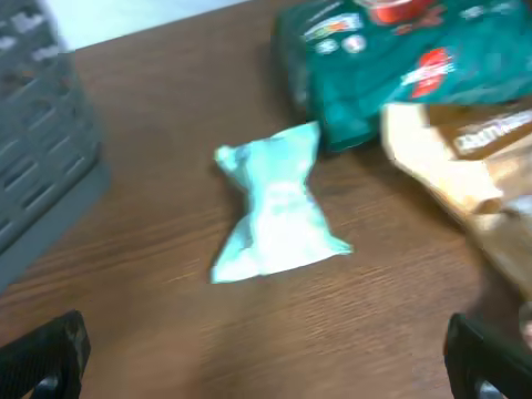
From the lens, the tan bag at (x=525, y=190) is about 222 millimetres away.
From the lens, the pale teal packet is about 225 millimetres away.
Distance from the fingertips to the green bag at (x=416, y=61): 270 millimetres.
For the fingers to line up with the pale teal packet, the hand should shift 5 millimetres to the right.
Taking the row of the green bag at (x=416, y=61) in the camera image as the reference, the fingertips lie below it.
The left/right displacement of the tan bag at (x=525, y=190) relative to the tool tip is 160 millimetres to the right.
